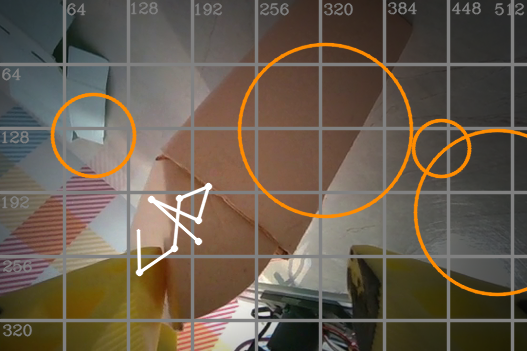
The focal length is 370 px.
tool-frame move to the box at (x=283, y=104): Right by 0.008 metres, up by 0.029 metres, forward by 0.033 metres.
